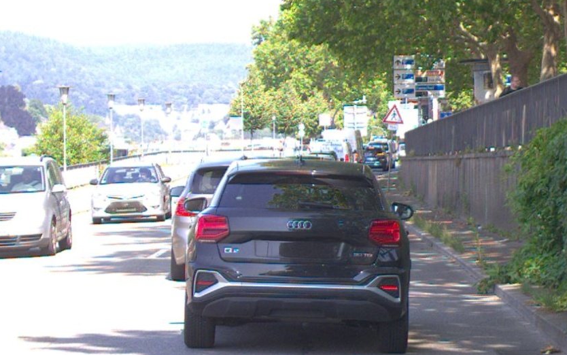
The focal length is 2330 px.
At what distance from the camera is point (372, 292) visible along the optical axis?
1764 cm

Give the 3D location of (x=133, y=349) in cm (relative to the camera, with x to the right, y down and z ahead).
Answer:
(-119, 136, 1856)

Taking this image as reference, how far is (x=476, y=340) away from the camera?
2022 cm

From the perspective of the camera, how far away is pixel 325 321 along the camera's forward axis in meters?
17.8

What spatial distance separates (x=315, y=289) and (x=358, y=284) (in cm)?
33

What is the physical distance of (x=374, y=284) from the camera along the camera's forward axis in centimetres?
1762

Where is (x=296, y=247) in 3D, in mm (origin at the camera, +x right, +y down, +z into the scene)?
(99, 525, 17718)

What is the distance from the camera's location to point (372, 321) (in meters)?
17.7

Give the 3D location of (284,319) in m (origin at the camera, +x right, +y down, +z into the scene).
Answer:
(0.01, 1.07, 17.75)

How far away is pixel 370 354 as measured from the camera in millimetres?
18659

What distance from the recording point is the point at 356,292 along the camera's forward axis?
17.6 m

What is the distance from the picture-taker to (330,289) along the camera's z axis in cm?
1768

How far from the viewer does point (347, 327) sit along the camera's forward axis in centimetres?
1781
